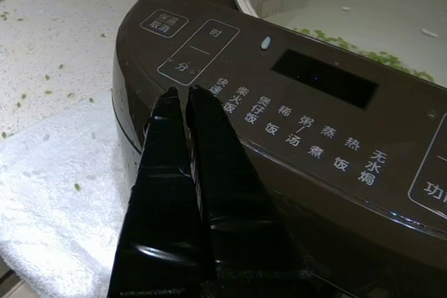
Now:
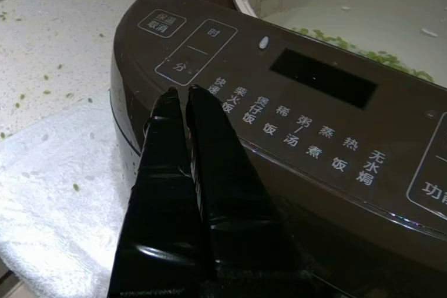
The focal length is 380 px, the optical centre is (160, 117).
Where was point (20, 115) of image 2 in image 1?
[22, 115]
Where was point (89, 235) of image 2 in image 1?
[90, 235]
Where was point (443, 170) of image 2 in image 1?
[445, 170]
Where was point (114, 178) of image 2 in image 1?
[115, 178]
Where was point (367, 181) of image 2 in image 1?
[369, 181]
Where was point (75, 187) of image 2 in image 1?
[76, 187]
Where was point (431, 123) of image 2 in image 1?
[432, 124]
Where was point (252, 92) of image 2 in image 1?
[254, 92]
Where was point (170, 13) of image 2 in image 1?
[172, 14]
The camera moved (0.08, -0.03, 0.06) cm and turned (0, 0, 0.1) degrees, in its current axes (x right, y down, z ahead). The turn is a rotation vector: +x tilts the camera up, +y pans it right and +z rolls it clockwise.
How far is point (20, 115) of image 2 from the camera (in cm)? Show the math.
Same point in image 1: (22, 115)
Lens distortion: small
With the camera's turn undone = (22, 115) rotated by (0, 0, -0.1) degrees = (22, 115)
Parallax in x = 22 - 20 = 2 px, too small to triangulate
Estimated depth ≈ 42.7 cm
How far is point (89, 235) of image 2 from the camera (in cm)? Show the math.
Same point in image 1: (90, 235)
Lens distortion: small
With the camera's turn undone = (90, 235) rotated by (0, 0, -0.1) degrees = (90, 235)
Parallax in x = 90 - 89 = 1 px, too small to triangulate
Estimated depth ≈ 32.2 cm
